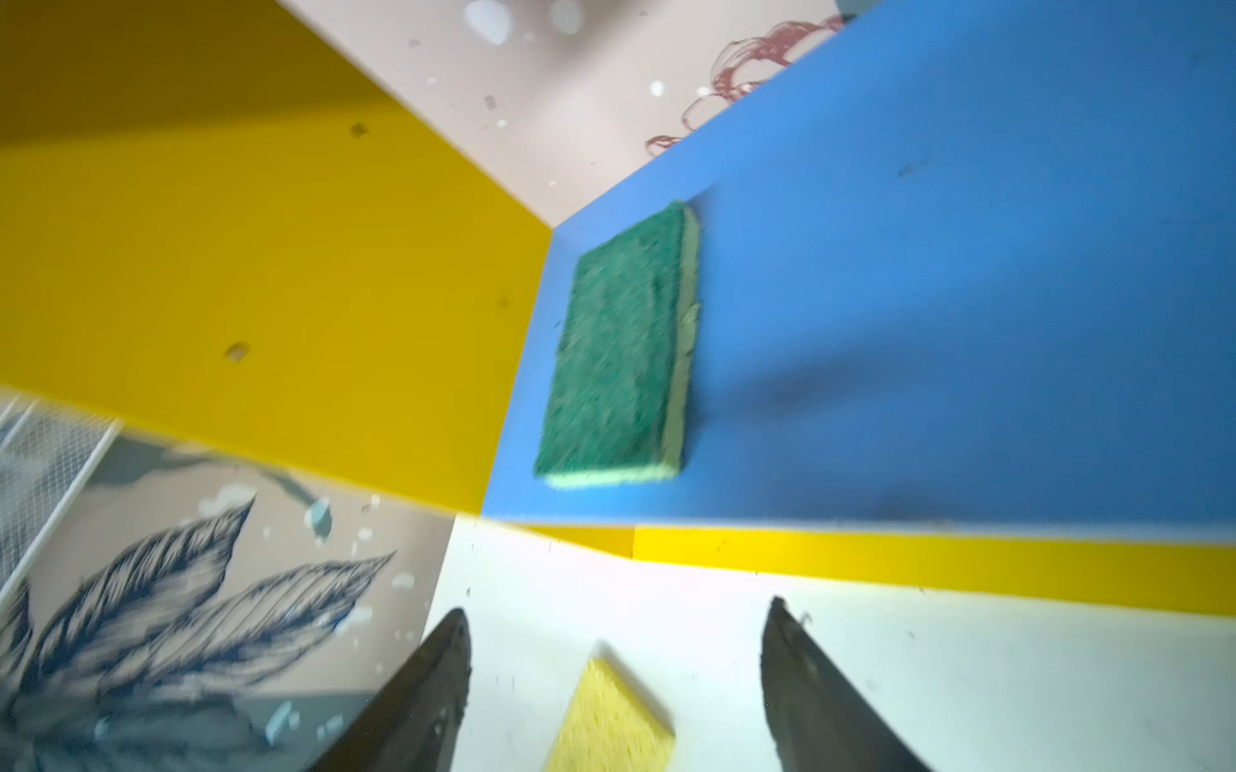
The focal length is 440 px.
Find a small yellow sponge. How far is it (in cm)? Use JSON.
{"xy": [611, 738], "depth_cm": 27.7}
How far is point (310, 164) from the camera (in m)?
0.21
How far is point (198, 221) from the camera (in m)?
0.18
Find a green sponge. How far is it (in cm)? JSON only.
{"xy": [611, 438], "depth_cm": 16.7}
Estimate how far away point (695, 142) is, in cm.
24.1
